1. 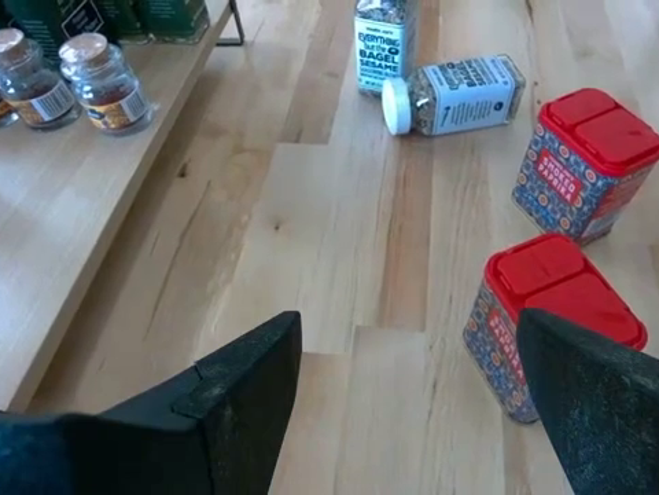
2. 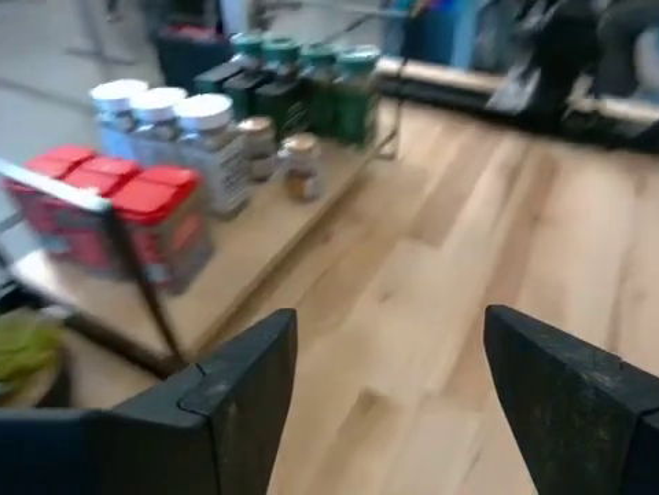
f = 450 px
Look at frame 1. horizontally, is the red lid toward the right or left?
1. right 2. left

1.

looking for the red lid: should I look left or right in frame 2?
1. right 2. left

2.

